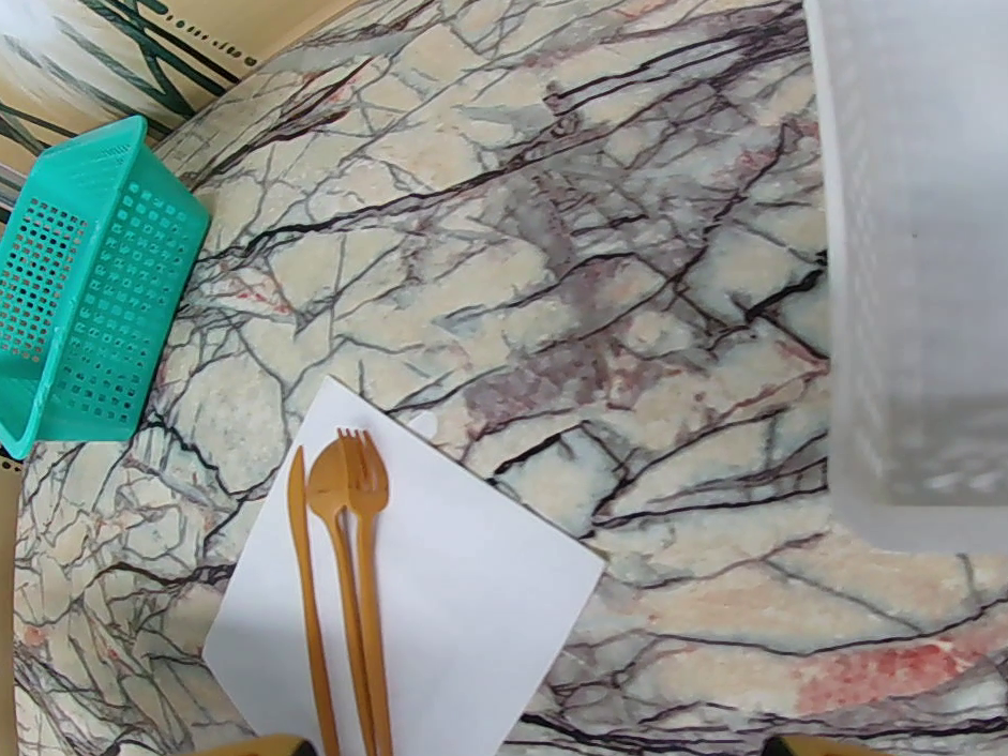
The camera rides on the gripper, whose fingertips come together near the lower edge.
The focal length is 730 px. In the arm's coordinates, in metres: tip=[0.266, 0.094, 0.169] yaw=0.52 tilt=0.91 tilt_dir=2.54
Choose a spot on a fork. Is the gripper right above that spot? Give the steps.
Fork: pixel (367, 480)
Spot straight below the gripper: (787, 632)
Gap right in the image ~ -0.193 m
Gap up in the image ~ 0.071 m
Image right, in the arm's axes = (cos(yaw), sin(yaw)) = (cos(0.52), sin(0.52)) = (0.868, 0.497)
Image up, in the arm's axes = (-sin(yaw), cos(yaw)) = (-0.497, 0.868)
Move = gap right * image right + gap up * image up = -0.193 * (0.868, 0.497) + 0.071 * (-0.497, 0.868) = (-0.203, -0.034) m
Target = tip + move = (0.266, 0.094) + (-0.203, -0.034) = (0.063, 0.060) m
Length of the move = sqrt((-0.203)**2 + (-0.034)**2) = 0.206 m
Lined up (within 0.02 m)? 0.206 >= 0.02, so no
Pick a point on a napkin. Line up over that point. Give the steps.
Napkin: pixel (486, 590)
Spot straight below the gripper: (787, 632)
Gap right in the image ~ -0.128 m
Gap up in the image ~ 0.020 m
Image right, in the arm's axes = (cos(yaw), sin(yaw)) = (cos(0.52), sin(0.52)) = (0.868, 0.497)
Image up, in the arm's axes = (-sin(yaw), cos(yaw)) = (-0.497, 0.868)
Move = gap right * image right + gap up * image up = -0.128 * (0.868, 0.497) + 0.020 * (-0.497, 0.868) = (-0.121, -0.046) m
Target = tip + move = (0.266, 0.094) + (-0.121, -0.046) = (0.145, 0.048) m
Length of the move = sqrt((-0.121)**2 + (-0.046)**2) = 0.129 m
Lined up before moving (within 0.02 m)? 0.129 >= 0.02, so no
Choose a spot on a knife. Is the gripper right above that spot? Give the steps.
Knife: pixel (296, 471)
Spot straight below the gripper: (787, 632)
Gap right in the image ~ -0.257 m
Gap up in the image ~ 0.081 m
Image right, in the arm's axes = (cos(yaw), sin(yaw)) = (cos(0.52), sin(0.52)) = (0.868, 0.497)
Image up, in the arm's axes = (-sin(yaw), cos(yaw)) = (-0.497, 0.868)
Move = gap right * image right + gap up * image up = -0.257 * (0.868, 0.497) + 0.081 * (-0.497, 0.868) = (-0.263, -0.057) m
Target = tip + move = (0.266, 0.094) + (-0.263, -0.057) = (0.003, 0.037) m
Length of the move = sqrt((-0.263)**2 + (-0.057)**2) = 0.269 m
Lined up (within 0.02 m)? 0.269 >= 0.02, so no
